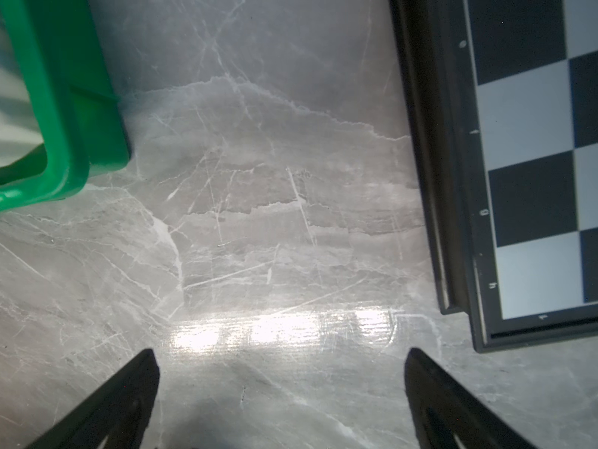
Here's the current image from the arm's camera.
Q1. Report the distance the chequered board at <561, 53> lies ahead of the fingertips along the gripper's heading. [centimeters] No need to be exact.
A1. 6cm.

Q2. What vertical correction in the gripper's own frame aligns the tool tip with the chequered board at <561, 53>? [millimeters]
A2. 99mm up.

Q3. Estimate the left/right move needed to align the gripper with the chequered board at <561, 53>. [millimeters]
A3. 117mm right.

